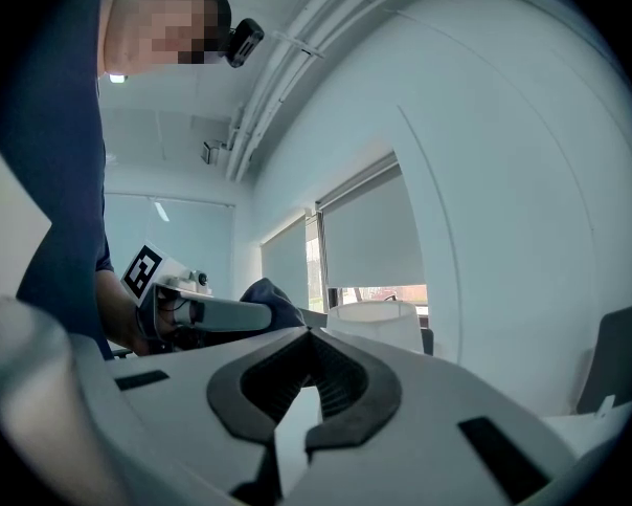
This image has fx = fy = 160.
Where in the image do you see any shade, and how far from the camera (in meters)?
(377, 325), 0.14m
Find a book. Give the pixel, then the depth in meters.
No book visible.
How far is the spot at (388, 188) from where the picture was taken (meters)? Leave out the unit.
0.75
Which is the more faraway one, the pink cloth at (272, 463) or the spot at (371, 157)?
Not in frame.
Report the depth value at the spot at (189, 215). Use meters. Leave out the unit.
1.91
